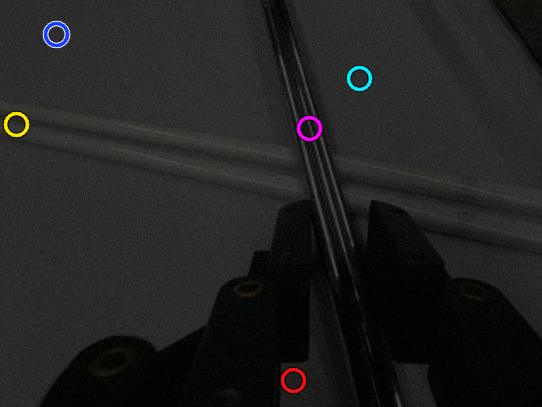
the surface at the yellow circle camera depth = 0.135 m.
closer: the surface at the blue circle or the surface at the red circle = The surface at the red circle.
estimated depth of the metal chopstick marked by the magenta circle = 0.114 m.
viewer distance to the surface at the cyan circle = 0.133 m.
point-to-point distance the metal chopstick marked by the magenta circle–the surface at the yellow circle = 0.102 m.
